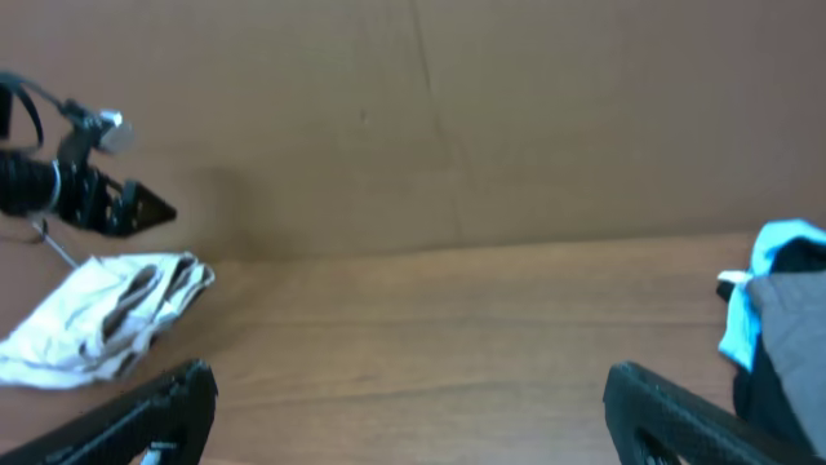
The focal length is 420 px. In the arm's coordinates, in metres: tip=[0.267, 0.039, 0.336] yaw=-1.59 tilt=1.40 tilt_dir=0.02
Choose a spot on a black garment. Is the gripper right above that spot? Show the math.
Black garment: at (762, 402)
Where the gripper would land: below the image
Offset right in the image ≈ 0.257 m
Offset up in the image ≈ 0.166 m
Image right, in the arm's axes = (cos(yaw), sin(yaw)) = (cos(-1.59), sin(-1.59)) = (-0.019, -1.000)
Image up, in the arm's axes = (-sin(yaw), cos(yaw)) = (1.000, -0.019)
Move = offset right · image right + offset up · image up = 0.257 · (-0.019, -1.000) + 0.166 · (1.000, -0.019) = (0.161, -0.260) m
Target = tip + move = (0.267, 0.039) + (0.161, -0.260) = (0.428, -0.221) m
Distance to move = √(0.161² + (-0.260)²) = 0.306 m
Lined up (within 0.02 m)? 0.306 ≥ 0.02, so no
